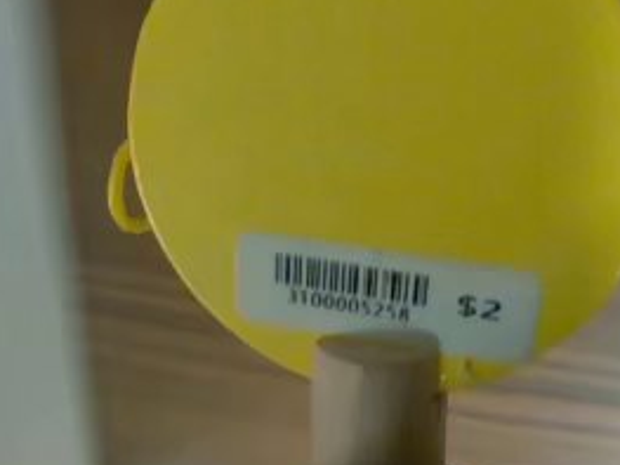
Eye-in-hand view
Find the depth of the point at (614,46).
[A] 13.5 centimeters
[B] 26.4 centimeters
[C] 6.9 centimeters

[C] 6.9 centimeters

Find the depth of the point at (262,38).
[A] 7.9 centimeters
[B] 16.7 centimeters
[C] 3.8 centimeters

[A] 7.9 centimeters

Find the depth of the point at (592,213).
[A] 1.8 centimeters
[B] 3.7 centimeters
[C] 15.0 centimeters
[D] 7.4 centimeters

[D] 7.4 centimeters

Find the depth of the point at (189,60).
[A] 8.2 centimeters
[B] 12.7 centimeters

[A] 8.2 centimeters

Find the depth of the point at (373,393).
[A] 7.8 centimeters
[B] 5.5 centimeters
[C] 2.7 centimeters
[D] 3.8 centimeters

[A] 7.8 centimeters

